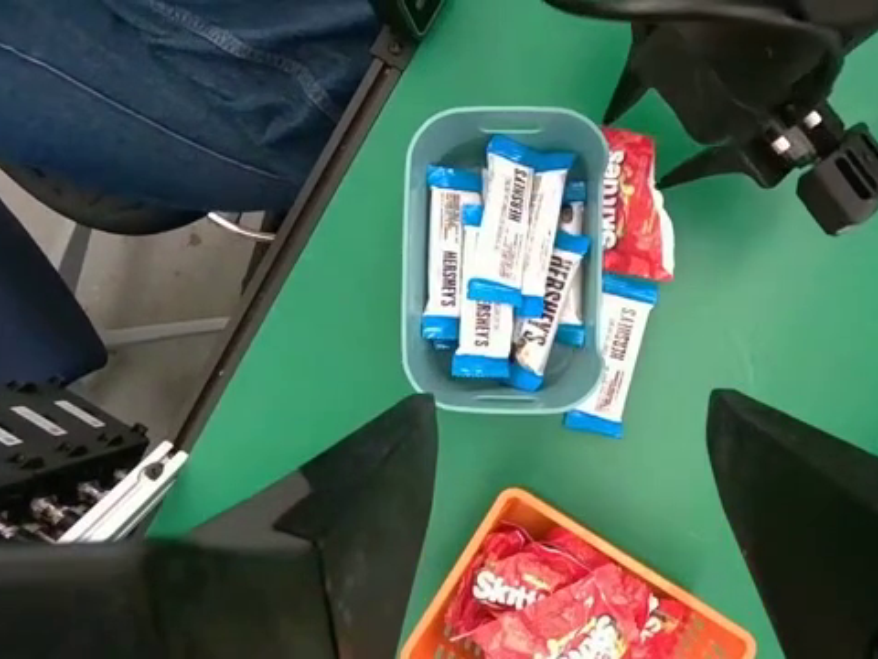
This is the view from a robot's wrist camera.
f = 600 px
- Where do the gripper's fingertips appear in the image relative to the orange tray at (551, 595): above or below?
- above
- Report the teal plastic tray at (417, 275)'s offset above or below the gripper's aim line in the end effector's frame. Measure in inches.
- down by 1.2in
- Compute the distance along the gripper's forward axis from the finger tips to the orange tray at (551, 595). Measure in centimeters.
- 15.1cm
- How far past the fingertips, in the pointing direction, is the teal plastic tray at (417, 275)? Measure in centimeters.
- 21.6cm
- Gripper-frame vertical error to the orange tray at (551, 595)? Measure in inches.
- down by 7.4in
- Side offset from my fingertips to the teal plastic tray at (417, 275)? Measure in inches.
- left by 2.4in
